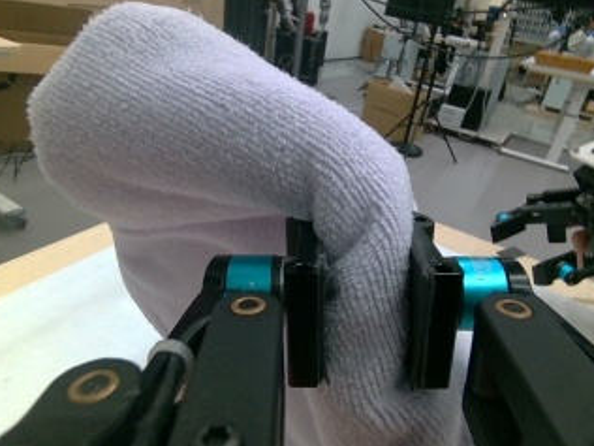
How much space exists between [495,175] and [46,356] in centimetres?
278.5

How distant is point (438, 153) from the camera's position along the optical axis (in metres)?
2.887

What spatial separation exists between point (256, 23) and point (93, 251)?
10.949 ft

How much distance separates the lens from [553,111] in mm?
3686

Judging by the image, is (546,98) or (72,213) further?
(546,98)

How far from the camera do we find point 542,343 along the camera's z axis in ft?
0.194

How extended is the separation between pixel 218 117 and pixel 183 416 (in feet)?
0.187

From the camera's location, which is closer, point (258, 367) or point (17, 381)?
point (258, 367)

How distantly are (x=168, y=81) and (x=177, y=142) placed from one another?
0.013m

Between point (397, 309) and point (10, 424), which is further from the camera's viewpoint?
point (10, 424)

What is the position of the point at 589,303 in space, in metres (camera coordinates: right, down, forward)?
(0.356, 0.099, 0.477)

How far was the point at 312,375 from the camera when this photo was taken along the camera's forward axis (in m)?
0.080

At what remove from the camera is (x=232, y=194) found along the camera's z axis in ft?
0.291

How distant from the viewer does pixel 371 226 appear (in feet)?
0.270

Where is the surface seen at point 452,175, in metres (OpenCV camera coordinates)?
(0.981, -0.297, 2.532)

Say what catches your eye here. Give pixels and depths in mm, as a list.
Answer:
- towel [228,155]: 85 mm

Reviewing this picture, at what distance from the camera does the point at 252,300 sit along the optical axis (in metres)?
0.072

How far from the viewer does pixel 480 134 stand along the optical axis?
125.11 inches
